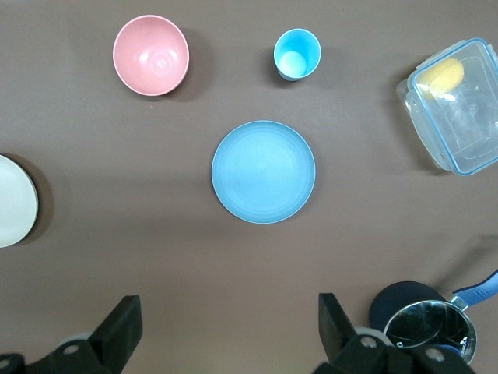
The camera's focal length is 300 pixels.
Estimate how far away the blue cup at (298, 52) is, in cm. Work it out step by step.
Physical size ≈ 8.2 cm
Opposite edges: (274, 61), (319, 46)
Size in the image = √((319 - 274)² + (61 - 46)²) = 47 px
Depth = focal length · physical size / size in the image = 300 · 8.2 / 47 = 52.3 cm
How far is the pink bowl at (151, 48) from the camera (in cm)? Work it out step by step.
Physical size ≈ 13.4 cm
Opposite edges: (113, 55), (188, 55)
Size in the image = 188 - 113 = 75 px
Depth = focal length · physical size / size in the image = 300 · 13.4 / 75 = 53.6 cm
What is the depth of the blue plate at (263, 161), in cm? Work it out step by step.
Physical size ≈ 20.1 cm
Opposite edges: (263, 121), (263, 223)
Size in the image = 223 - 121 = 102 px
Depth = focal length · physical size / size in the image = 300 · 20.1 / 102 = 59.1 cm
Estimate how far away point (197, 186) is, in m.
0.612
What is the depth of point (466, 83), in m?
0.508
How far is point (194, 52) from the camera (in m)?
0.572
